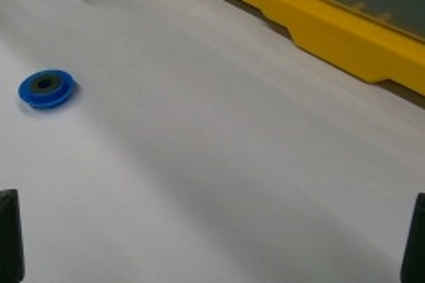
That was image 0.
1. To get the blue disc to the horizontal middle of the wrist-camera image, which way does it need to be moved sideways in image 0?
right
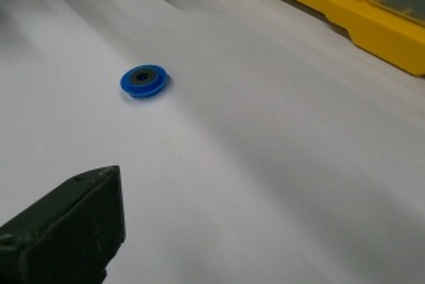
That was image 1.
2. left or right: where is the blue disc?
left
